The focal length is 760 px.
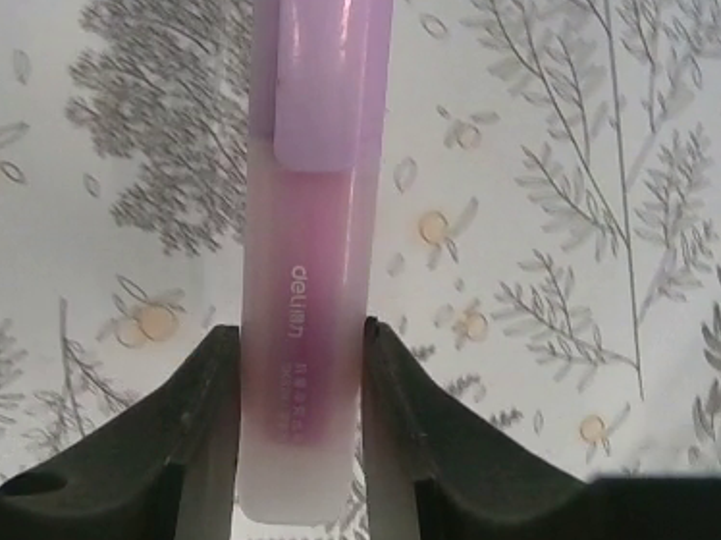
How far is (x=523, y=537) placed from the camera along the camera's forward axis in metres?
0.044

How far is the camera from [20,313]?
194 mm

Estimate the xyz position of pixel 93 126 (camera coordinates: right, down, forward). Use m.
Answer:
(-0.066, -0.036, 0.182)

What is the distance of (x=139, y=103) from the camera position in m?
0.183

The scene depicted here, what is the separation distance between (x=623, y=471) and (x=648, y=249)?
0.250 feet

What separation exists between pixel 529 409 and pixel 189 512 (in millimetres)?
177

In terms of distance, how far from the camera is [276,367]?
0.461 feet

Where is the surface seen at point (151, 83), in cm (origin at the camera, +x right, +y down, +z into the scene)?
(-5.2, -4.6, 18.2)

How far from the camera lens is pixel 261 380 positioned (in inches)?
5.57

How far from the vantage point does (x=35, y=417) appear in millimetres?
204

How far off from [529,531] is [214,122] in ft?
0.526

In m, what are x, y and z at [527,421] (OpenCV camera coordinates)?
(0.051, 0.046, 0.239)

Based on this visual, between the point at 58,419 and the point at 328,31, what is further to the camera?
the point at 58,419

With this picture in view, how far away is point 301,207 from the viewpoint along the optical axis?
0.128 meters

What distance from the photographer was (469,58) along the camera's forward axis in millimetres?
197

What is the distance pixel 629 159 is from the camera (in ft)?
0.711

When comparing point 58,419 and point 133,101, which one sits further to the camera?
point 58,419

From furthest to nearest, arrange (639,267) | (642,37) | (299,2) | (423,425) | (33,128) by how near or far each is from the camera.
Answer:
(639,267) → (642,37) → (33,128) → (299,2) → (423,425)

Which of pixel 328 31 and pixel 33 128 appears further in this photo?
pixel 33 128

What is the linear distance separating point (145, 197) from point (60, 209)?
2.1 centimetres

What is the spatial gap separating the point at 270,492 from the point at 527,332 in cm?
10.5

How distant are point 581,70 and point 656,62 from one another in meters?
0.022

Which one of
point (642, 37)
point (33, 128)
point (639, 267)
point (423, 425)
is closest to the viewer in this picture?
point (423, 425)
